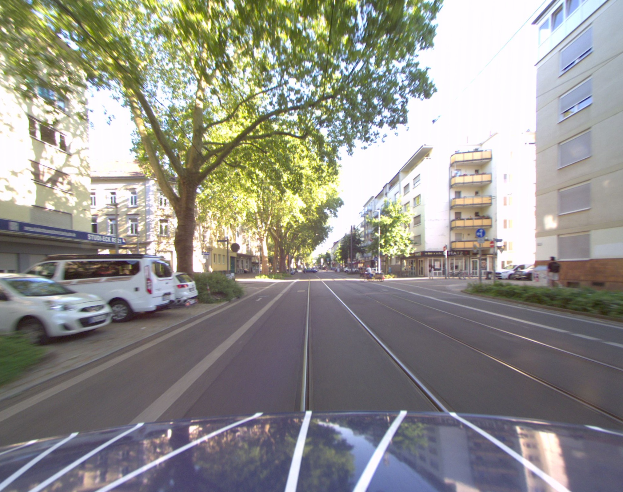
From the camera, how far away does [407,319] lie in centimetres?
853

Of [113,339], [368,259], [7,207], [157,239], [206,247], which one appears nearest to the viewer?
[113,339]

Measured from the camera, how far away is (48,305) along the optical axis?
5.93 metres

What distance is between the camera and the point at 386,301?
12.8 metres

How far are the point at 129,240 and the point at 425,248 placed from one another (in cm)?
3689

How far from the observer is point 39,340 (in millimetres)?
5432

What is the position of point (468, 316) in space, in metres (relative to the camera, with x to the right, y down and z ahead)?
(5.17, 2.34, 9.08)

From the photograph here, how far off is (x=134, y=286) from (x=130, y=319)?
0.97m

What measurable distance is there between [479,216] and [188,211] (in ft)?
119

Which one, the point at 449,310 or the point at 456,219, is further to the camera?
the point at 456,219

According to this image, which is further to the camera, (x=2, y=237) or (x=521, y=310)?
(x=2, y=237)

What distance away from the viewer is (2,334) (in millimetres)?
5417

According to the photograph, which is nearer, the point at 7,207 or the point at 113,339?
the point at 113,339

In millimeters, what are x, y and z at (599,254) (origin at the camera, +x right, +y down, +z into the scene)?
(14940, 480, 14671)

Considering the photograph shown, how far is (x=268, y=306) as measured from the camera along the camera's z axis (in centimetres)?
1228

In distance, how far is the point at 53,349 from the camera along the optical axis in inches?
234

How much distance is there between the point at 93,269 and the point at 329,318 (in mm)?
7244

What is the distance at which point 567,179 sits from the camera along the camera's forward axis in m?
16.8

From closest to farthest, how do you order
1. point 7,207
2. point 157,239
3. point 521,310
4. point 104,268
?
point 104,268 < point 521,310 < point 7,207 < point 157,239

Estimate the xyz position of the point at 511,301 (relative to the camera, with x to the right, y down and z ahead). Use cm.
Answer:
(893, 252, 1236)

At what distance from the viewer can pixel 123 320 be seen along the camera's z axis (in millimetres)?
8072

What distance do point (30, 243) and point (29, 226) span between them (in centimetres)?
141

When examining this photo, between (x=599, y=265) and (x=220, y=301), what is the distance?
19.4 m
